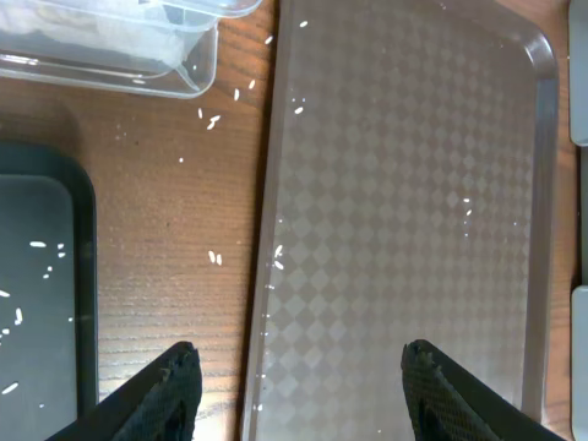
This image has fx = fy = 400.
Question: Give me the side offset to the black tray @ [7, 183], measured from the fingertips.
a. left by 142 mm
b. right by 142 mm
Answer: a

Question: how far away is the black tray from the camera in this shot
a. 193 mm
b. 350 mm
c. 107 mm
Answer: a

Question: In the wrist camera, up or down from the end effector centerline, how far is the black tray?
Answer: Up by 4 mm

